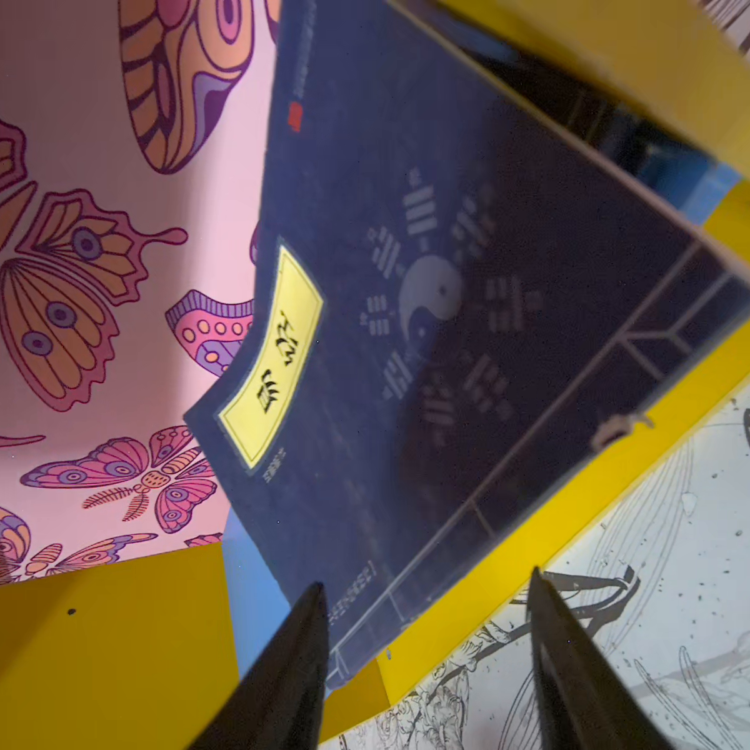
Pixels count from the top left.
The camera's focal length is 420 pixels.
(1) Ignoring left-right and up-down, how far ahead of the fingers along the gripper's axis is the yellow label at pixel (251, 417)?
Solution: 97 millimetres
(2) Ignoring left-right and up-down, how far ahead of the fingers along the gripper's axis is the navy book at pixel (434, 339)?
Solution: 35 millimetres
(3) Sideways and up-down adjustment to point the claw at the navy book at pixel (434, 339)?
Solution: right by 3 millimetres, up by 46 millimetres
